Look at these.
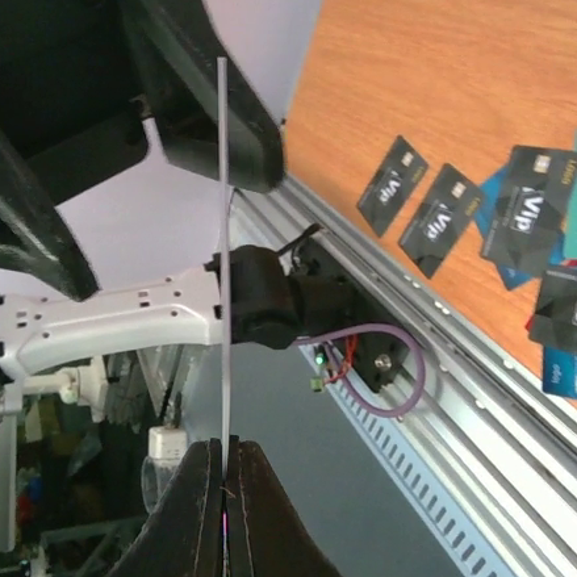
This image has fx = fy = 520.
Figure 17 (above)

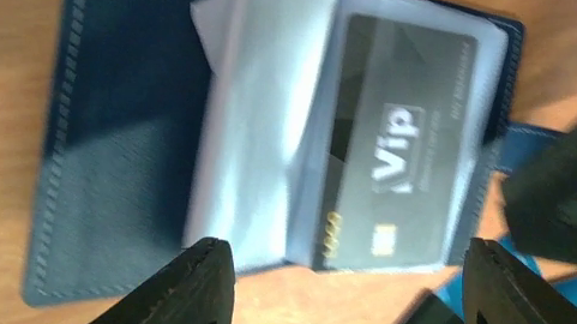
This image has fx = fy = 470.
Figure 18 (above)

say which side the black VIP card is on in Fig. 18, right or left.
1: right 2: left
1: right
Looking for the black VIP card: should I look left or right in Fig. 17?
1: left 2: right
2: right
